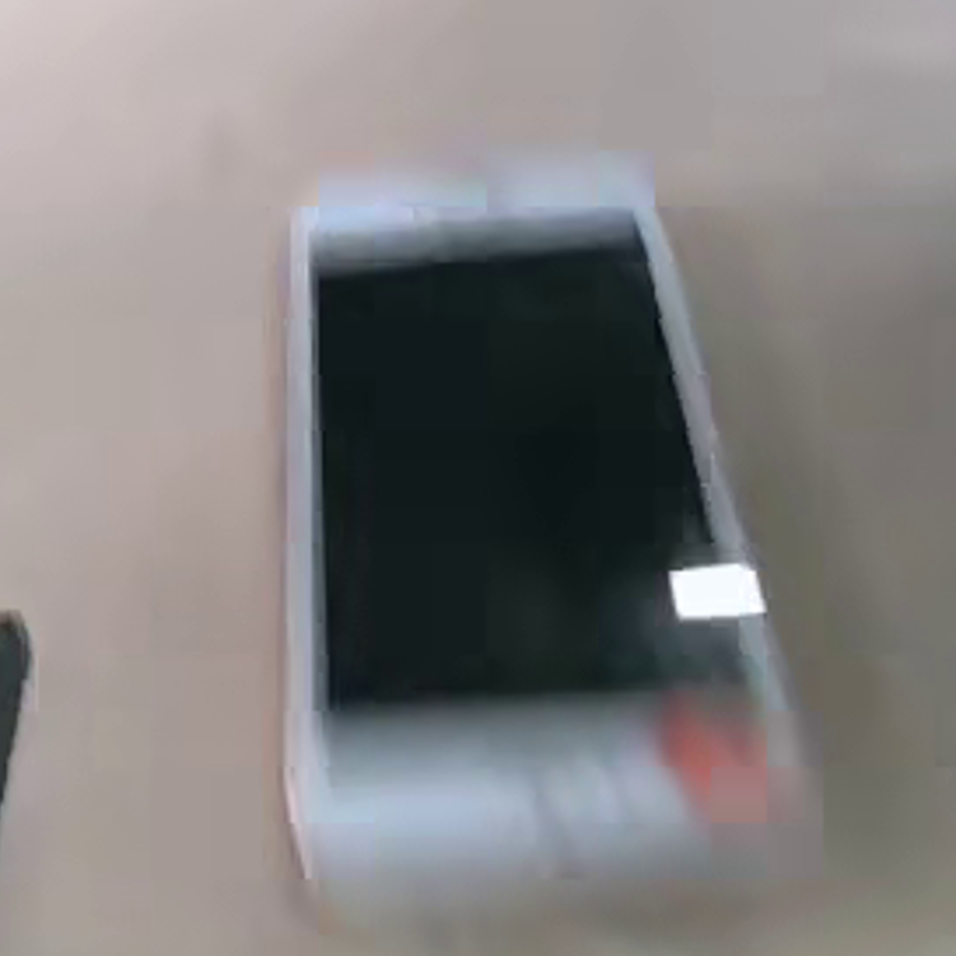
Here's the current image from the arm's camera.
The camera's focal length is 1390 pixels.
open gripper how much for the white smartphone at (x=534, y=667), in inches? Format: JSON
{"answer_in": 2.1}
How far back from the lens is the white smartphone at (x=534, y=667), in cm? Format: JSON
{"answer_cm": 15.6}
